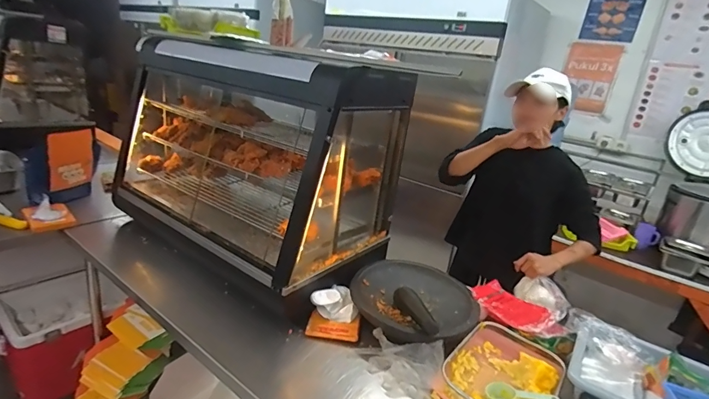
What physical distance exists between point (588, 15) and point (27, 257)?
2704 millimetres

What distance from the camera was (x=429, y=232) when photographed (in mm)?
2708

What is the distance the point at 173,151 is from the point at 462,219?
3.442ft

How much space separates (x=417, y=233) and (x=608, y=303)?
3.918 ft

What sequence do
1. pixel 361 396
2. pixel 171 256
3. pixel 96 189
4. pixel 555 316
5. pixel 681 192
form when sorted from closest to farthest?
pixel 361 396
pixel 555 316
pixel 171 256
pixel 96 189
pixel 681 192

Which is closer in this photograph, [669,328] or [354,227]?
[354,227]

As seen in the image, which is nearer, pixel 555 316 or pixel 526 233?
pixel 555 316

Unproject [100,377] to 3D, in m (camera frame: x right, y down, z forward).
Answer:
(-0.817, 0.573, 1.253)

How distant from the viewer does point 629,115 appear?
79.97 inches

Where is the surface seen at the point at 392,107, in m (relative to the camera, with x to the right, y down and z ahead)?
(0.102, -0.247, 1.051)

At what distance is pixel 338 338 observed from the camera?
937mm

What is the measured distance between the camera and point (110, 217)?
139.3cm

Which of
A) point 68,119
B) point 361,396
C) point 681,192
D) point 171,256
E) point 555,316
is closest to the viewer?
point 361,396

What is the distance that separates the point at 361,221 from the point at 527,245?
0.579 metres

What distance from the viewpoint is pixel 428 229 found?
8.852 ft

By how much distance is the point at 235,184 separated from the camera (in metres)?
1.370

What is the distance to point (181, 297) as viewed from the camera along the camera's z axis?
1.290m

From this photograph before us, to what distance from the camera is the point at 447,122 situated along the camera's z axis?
228.8cm

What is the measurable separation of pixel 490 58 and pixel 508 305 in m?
1.232

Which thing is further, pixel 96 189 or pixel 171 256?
pixel 96 189

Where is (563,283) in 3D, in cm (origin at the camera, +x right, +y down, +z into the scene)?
(126.2, 50.6, 235.6)

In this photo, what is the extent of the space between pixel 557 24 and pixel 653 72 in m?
0.541

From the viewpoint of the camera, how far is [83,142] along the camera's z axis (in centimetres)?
137.9
